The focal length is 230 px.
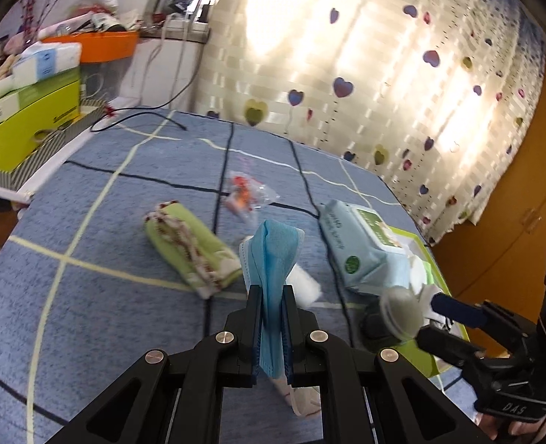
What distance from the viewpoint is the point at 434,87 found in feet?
1.674

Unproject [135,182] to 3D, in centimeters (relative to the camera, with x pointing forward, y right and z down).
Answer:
(27.5, -19.1, -5.7)

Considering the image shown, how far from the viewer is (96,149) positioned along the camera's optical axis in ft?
0.943

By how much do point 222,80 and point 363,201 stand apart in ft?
1.515

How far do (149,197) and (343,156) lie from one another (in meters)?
0.625

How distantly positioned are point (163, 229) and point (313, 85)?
56.5cm

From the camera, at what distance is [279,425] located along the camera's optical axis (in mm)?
137

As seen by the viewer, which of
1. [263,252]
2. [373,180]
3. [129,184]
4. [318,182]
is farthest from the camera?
[373,180]

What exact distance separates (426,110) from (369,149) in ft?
0.866

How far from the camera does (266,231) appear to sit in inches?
4.44

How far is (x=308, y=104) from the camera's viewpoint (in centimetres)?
59.3

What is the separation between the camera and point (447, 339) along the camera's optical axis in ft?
0.318

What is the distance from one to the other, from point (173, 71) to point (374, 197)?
670 mm

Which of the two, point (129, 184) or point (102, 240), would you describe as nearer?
point (102, 240)

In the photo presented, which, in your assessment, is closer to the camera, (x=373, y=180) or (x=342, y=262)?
(x=342, y=262)

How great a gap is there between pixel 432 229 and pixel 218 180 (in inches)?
42.52

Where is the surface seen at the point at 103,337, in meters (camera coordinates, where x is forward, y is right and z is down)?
(0.135, -0.144, 0.096)

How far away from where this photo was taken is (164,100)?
0.565 meters

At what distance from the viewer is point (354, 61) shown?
51.8cm

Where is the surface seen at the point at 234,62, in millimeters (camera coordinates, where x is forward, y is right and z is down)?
(474, -95, -409)

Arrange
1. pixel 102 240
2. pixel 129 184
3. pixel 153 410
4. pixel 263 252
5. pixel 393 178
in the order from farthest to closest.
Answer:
1. pixel 393 178
2. pixel 129 184
3. pixel 102 240
4. pixel 263 252
5. pixel 153 410

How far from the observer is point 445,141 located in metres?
0.716

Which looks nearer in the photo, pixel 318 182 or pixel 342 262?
pixel 342 262
